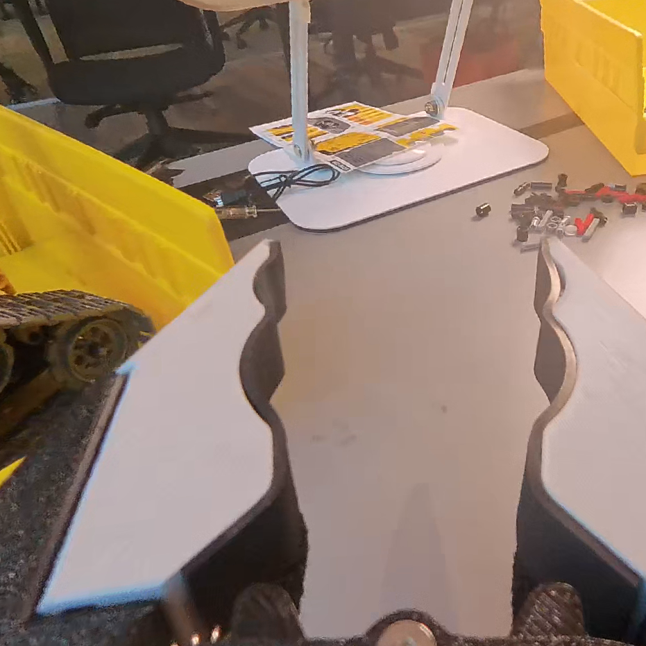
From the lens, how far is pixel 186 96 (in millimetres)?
2609

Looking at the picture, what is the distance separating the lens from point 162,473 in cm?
8.0

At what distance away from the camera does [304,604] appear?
19.9 centimetres

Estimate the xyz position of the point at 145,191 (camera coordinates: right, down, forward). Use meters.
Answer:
(-0.069, -0.055, 0.245)

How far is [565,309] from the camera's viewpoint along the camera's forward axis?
0.327 ft

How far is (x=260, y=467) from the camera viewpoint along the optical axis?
0.079 metres

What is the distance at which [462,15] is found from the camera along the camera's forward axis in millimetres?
426

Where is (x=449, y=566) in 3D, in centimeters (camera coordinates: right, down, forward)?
(4.7, 8.5, 19.6)

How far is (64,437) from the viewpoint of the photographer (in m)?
0.089

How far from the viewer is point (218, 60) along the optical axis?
2019 millimetres

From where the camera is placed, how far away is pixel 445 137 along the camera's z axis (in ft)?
1.589

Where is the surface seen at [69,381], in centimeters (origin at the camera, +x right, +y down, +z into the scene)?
(-10.9, 2.5, 28.0)
